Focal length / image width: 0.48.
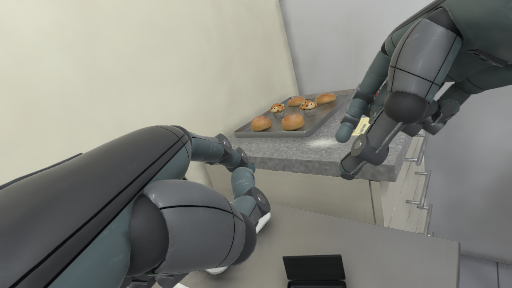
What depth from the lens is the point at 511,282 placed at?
1.027 metres

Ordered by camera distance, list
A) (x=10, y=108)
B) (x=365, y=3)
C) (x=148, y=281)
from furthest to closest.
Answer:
1. (x=365, y=3)
2. (x=10, y=108)
3. (x=148, y=281)

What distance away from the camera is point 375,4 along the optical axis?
38.31 inches

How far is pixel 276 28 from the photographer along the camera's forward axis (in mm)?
1176

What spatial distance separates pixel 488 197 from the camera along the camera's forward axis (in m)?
1.030

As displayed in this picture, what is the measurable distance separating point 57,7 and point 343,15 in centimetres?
97.3

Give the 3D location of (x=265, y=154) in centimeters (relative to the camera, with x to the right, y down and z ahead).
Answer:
(2.6, 2.8, 68.4)

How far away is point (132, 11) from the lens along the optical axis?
2.218 ft

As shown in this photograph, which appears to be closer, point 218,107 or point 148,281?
point 148,281

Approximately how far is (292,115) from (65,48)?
593 mm

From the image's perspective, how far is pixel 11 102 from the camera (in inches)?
19.68

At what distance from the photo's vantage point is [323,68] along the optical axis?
1.203 m

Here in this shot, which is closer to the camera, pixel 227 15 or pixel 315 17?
pixel 227 15

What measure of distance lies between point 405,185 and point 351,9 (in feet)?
2.411

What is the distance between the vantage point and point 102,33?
24.47 inches

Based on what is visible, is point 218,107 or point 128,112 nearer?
point 128,112

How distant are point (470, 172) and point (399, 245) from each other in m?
0.913

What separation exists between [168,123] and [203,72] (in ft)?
0.729

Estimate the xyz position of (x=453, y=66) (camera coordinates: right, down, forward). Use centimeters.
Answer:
(15.5, -6.1, 19.8)

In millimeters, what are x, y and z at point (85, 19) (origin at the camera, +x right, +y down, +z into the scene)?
(-400, -292, 594)

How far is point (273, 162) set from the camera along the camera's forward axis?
659 millimetres

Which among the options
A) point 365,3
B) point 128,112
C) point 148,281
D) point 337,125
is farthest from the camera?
point 365,3

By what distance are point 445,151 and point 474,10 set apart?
3.711 ft
